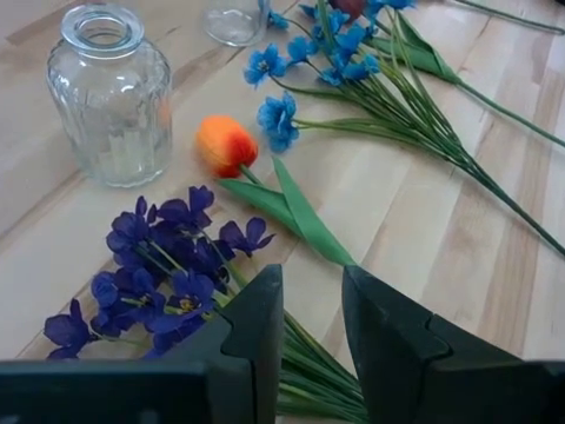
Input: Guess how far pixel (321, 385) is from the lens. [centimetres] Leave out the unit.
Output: 19.7
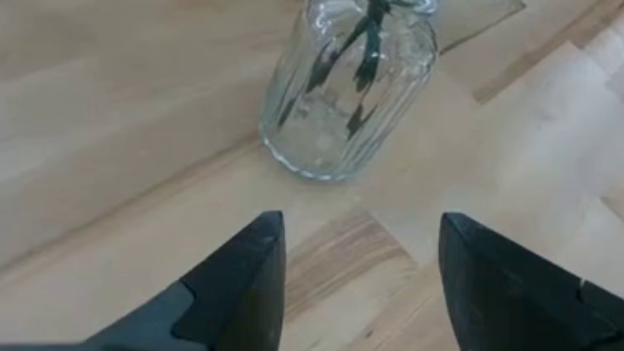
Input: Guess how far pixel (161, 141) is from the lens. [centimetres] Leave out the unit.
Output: 23.7
